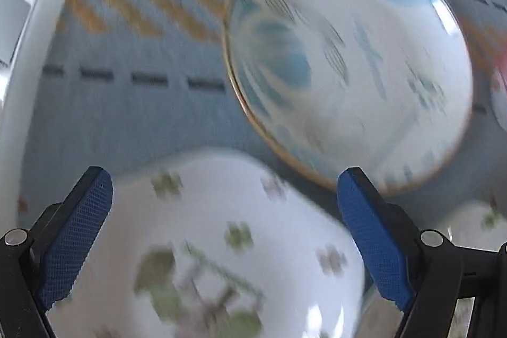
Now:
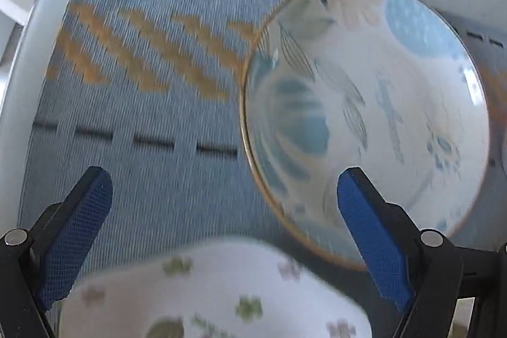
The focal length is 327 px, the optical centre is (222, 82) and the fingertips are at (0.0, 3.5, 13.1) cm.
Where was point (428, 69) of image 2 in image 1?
[407, 17]
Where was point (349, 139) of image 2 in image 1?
[330, 75]
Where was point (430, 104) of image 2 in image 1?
[411, 48]
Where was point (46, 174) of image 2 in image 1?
[52, 112]
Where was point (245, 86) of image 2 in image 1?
[228, 23]
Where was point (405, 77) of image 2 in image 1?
[384, 23]
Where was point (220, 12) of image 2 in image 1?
out of view
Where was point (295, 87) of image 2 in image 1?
[276, 28]
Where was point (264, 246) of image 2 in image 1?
[247, 160]
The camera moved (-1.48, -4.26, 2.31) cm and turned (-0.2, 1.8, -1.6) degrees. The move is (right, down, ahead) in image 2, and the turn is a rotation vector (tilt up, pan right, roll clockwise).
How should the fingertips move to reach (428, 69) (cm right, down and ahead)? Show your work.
In image 1: (407, 17)
Lens distortion: too large to triangulate
Estimated depth ≈ 22.5 cm
Right of the camera ≈ 16.5 cm
Down from the camera ≈ -1.0 cm
From the fingertips = (right, down, depth) − fingertips = (16.5, -1.0, 22.5) − (0.0, 3.5, 13.1) = (16.5, -4.5, 9.4) cm
Between the fingers? no
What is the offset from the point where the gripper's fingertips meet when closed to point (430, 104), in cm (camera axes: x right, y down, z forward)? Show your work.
In image 1: (411, 48)
Lens distortion: too large to triangulate
Estimated depth ≈ 21.8 cm
Right of the camera ≈ 16.2 cm
Down from the camera ≈ 1.7 cm
From the fingertips = (right, down, depth) − fingertips = (16.2, 1.7, 21.8) − (0.0, 3.5, 13.1) = (16.2, -1.8, 8.7) cm
Between the fingers? no
